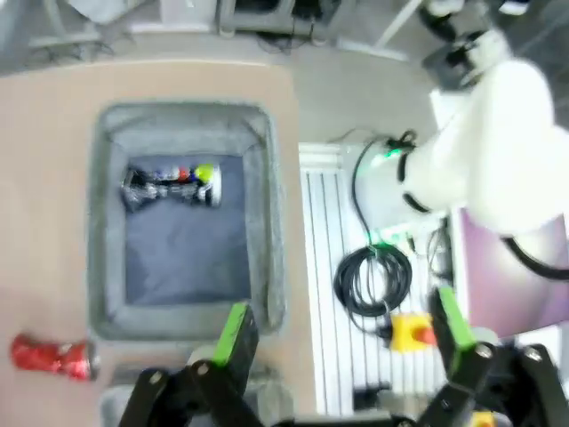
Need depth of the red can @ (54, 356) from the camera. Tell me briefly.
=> The estimated depth of the red can @ (54, 356) from the camera is 301 mm.
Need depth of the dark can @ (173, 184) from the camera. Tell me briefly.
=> The estimated depth of the dark can @ (173, 184) from the camera is 374 mm.
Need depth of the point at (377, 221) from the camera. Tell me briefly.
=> The estimated depth of the point at (377, 221) from the camera is 595 mm.
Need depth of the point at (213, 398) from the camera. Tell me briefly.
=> The estimated depth of the point at (213, 398) from the camera is 82 mm.
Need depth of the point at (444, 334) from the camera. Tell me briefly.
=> The estimated depth of the point at (444, 334) from the camera is 110 mm.
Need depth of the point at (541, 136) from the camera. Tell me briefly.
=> The estimated depth of the point at (541, 136) from the camera is 264 mm.
